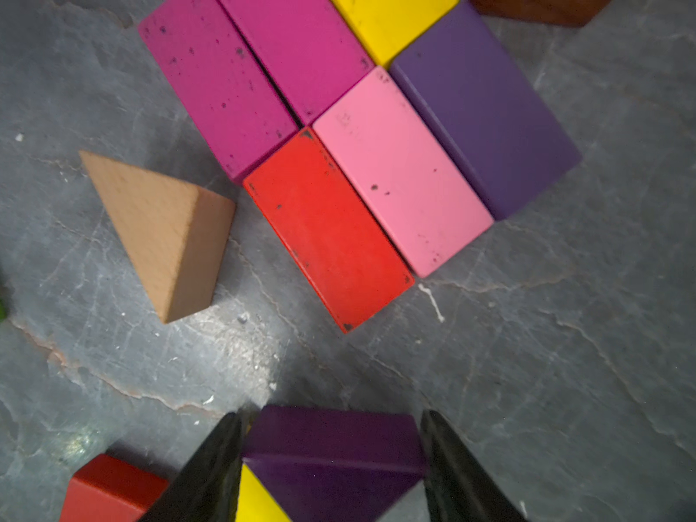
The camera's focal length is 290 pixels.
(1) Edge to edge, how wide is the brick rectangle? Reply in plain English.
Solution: The estimated width of the brick rectangle is 2.9 cm.
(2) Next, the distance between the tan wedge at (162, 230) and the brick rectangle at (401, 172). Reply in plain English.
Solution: The segment joining the tan wedge at (162, 230) and the brick rectangle has a length of 7.6 cm.
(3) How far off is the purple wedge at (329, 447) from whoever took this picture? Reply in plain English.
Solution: In camera coordinates, the purple wedge at (329, 447) has a depth of 9.1 cm.
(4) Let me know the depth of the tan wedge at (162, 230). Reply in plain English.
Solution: The depth of the tan wedge at (162, 230) is 8.7 cm.
